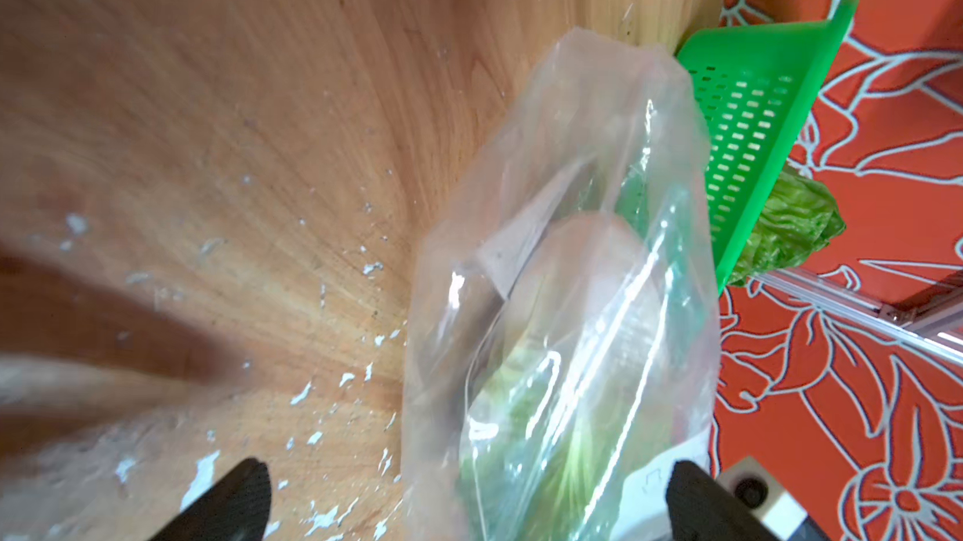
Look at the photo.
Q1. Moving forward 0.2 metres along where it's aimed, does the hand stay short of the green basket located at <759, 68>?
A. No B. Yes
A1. B

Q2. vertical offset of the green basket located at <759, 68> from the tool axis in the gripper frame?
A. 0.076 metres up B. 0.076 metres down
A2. A

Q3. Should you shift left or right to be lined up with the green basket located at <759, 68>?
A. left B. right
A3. B

